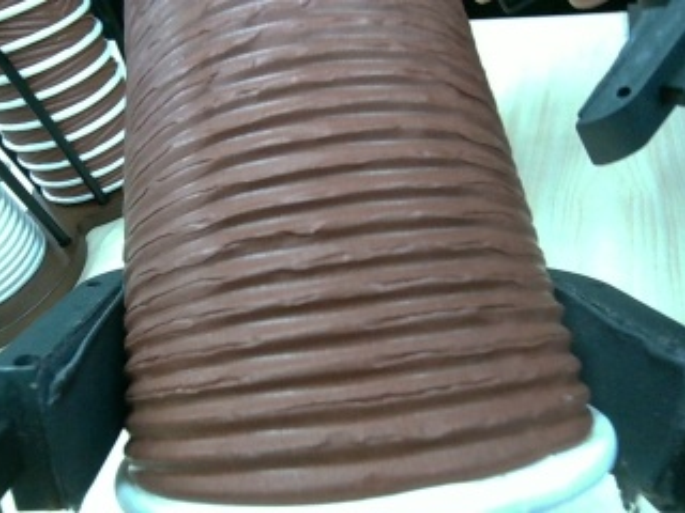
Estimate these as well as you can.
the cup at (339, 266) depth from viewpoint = 2.2 inches.
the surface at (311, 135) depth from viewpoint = 2.4 inches.
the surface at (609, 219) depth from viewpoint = 9.3 inches.
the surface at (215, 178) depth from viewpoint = 2.5 inches.
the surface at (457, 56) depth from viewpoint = 3.1 inches.
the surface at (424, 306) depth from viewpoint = 2.3 inches.
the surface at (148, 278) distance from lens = 2.6 inches.
